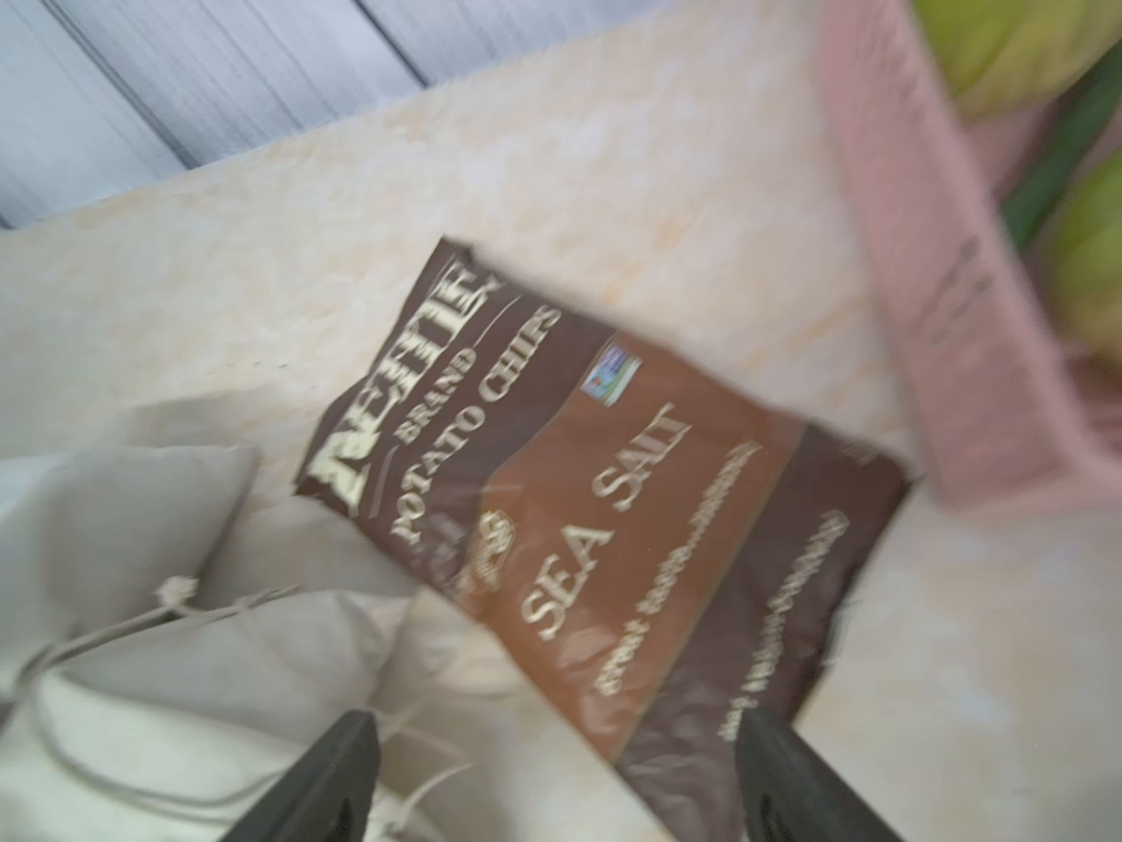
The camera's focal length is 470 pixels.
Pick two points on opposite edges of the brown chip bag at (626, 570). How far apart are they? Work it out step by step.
Actual size: about 25.7 cm
Opposite edges: (322, 419), (820, 666)
Apparent size = sqrt((820 - 322)^2 + (666 - 419)^2) = 556 px
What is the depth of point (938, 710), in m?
0.18
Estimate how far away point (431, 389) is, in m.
0.24
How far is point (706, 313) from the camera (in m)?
0.24
